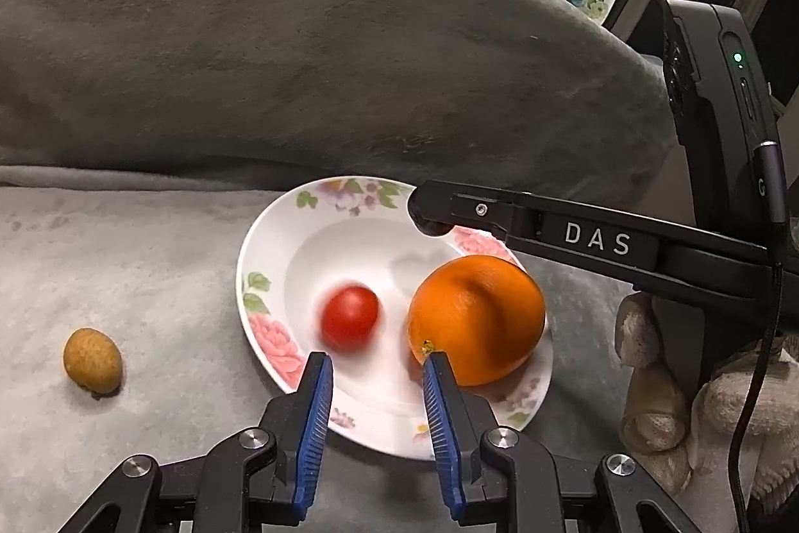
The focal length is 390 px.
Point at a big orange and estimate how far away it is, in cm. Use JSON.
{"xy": [476, 309], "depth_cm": 16.8}
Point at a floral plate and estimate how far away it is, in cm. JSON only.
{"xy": [330, 233], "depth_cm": 23.2}
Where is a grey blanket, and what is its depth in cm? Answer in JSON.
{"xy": [227, 28], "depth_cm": 17.0}
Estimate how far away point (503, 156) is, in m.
0.315
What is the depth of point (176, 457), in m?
0.135
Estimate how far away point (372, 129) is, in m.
0.254
